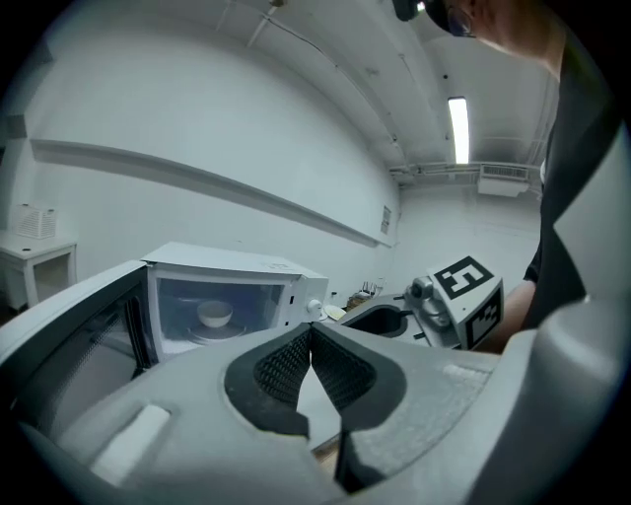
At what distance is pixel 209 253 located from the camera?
371 millimetres

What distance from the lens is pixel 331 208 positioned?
1850 mm

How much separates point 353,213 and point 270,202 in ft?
4.15

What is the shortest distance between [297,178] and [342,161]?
85.1 cm

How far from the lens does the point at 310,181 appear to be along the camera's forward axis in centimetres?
157.0

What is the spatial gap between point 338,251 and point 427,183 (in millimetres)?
2949

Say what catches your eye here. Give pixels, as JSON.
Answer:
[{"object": "white bowl", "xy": [213, 314]}]

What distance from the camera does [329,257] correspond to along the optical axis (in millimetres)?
2197

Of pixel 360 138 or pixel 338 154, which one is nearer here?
pixel 338 154

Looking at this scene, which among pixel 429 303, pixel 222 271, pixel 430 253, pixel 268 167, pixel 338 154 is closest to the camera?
pixel 429 303

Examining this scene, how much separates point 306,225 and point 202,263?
160.7 centimetres

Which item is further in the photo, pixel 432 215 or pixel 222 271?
pixel 432 215

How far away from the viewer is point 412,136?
1.93m

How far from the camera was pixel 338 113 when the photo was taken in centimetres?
167.8

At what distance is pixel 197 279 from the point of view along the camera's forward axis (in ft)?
0.80

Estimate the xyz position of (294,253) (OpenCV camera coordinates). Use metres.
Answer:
(-0.216, 0.038, 1.777)

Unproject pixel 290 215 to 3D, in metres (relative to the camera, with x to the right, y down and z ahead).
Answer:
(-0.249, -0.401, 1.655)

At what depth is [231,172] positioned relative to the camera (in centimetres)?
104.2
